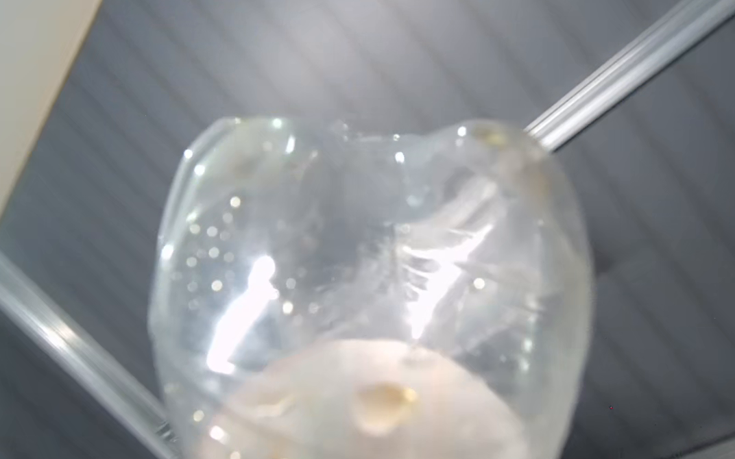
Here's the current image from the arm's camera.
Question: Determine whether point (535, 30) is positioned at a distance of less than 0.8 m from the camera. Format: JSON
Answer: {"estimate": true}

Question: For this image, determine the depth of point (505, 60). Measure in meters. A rough figure will do. Format: JSON
Answer: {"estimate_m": 0.49}

Question: How much distance separates the camera from point (24, 68) in meters? A rough figure will do. Format: JSON
Answer: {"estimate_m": 0.57}

Question: What is the distance between the camera and point (629, 157) in meters? A rough figure will do. Format: JSON
Answer: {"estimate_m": 0.50}

Question: what is distance of point (171, 31) to the camera
Measure in meters. A rough figure will do. Format: JSON
Answer: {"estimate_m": 0.57}

Question: What distance separates point (675, 431) from the camera in meters? A rough figure will do. Format: JSON
Answer: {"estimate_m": 0.63}

Question: what is distance between point (629, 157) and point (675, 431)
Measure in meters. A rough figure will do. Format: JSON
Answer: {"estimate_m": 0.38}

Question: How much distance lies between point (535, 30) and point (505, 60), point to point in meters? A rough figure will do. Format: JSON
Answer: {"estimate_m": 0.04}

